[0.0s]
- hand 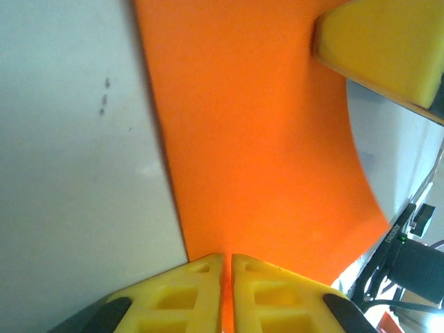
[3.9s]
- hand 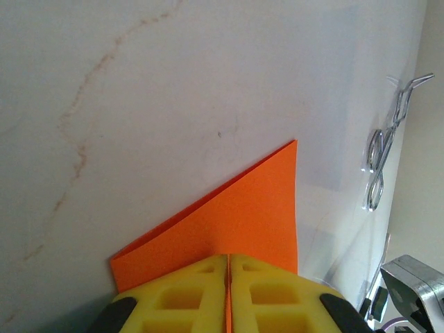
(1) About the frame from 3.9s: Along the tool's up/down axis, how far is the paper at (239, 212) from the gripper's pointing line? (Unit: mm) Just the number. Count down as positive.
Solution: -11
